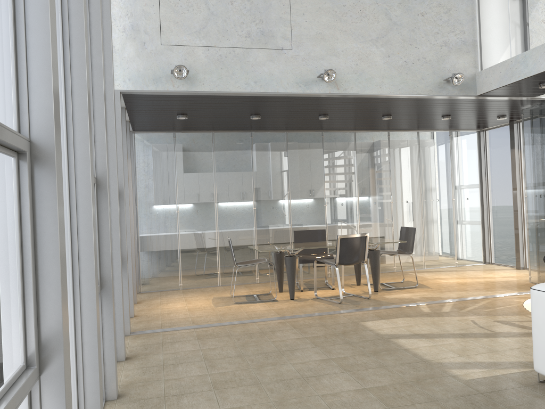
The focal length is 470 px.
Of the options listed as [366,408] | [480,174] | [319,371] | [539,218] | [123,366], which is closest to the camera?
[366,408]

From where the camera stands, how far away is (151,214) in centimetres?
793

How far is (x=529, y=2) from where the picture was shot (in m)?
6.51

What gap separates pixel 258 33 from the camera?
18.3 ft

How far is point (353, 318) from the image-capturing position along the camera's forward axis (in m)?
5.51

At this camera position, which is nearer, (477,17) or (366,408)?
(366,408)

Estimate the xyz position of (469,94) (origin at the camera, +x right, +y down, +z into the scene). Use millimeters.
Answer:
(2613, -1457, 6255)

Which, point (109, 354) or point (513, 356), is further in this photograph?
point (513, 356)

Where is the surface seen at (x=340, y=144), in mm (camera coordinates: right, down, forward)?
(1269, -1111, 8761)

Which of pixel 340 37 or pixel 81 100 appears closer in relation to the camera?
pixel 81 100

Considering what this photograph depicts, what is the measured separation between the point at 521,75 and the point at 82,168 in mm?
5110

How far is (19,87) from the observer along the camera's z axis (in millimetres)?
1607

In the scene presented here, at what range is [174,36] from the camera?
5346 millimetres

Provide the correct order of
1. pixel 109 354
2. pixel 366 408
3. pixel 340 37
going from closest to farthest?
pixel 366 408 → pixel 109 354 → pixel 340 37

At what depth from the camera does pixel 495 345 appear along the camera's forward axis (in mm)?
4272

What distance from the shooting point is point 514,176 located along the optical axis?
862 cm

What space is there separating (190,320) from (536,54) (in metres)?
5.04

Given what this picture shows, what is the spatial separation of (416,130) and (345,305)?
440 cm

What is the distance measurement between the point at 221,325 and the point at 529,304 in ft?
12.4

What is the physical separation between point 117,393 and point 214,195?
5.00 metres

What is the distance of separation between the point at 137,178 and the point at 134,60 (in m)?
3.00

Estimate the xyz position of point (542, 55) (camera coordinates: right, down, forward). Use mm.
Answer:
(2981, -1647, 5208)

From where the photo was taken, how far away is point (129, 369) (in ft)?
13.3
